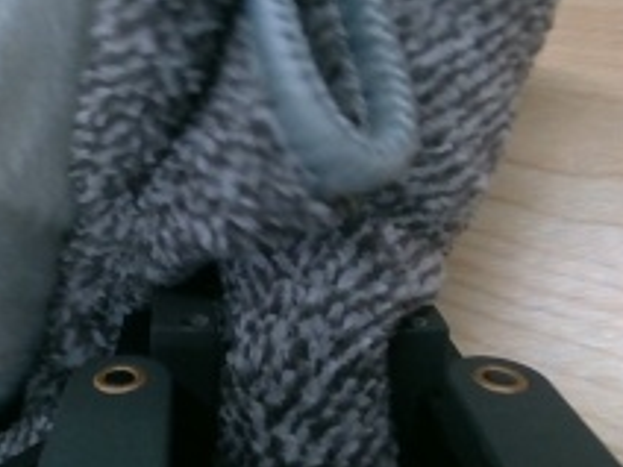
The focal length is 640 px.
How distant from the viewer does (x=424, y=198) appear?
8.3 cm

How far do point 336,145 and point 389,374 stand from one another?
2.8 centimetres

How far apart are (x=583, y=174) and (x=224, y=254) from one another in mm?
74

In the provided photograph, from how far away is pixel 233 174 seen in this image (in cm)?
7.7

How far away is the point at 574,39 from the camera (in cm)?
13.1

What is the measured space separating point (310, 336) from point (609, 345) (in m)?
0.062

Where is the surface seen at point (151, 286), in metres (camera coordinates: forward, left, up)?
(0.085, 0.022, -0.007)

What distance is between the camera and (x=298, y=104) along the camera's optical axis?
7.4 centimetres

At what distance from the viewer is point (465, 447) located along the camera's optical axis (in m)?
0.068

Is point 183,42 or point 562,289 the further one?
point 562,289

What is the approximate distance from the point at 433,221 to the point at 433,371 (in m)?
0.019

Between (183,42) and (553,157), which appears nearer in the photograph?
(183,42)

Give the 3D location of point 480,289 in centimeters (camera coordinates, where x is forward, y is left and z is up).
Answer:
(12.2, -3.0, -1.0)

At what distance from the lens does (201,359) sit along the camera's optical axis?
76 mm

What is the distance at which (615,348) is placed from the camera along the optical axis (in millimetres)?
113

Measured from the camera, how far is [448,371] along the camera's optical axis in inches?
3.05

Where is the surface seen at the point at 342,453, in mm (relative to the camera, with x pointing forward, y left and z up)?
(74, -3, -25)

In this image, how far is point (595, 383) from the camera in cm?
11.2

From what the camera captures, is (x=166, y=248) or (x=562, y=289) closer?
(x=166, y=248)
